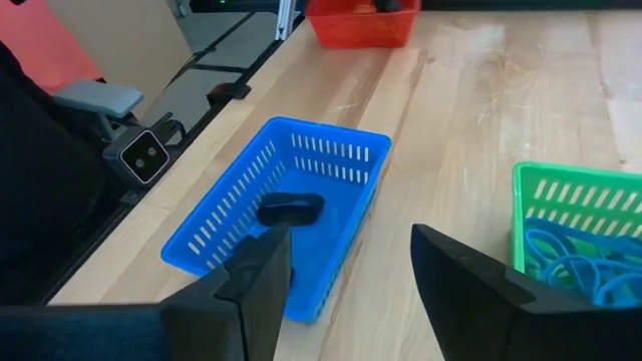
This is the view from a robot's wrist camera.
### Is the blue basket near x=304, y=156 left or right of the robot hand?
left

### In the wrist cam, what up/down offset separates the end effector's pointing axis from the red basket near x=346, y=29? No need to be exact.
92mm up

### would 100mm of forward travel leave the gripper short of the blue basket near x=304, y=156
Reply YES or NO.
YES

### How far must you still advance to be level with the green basket near x=587, y=199? No need to be exact.
100mm

### right of the claw: the green basket near x=587, y=199? Reply YES or NO.
YES

### What is the forward (approach-axis) distance from the jaw tips to the red basket near x=346, y=29? No need to be exact.
380mm

